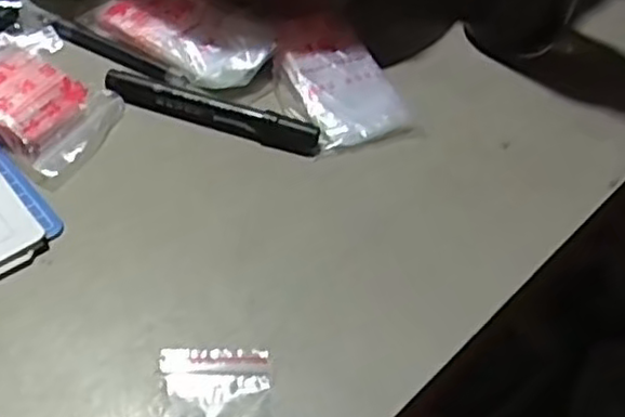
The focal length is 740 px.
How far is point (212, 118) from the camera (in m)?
0.428
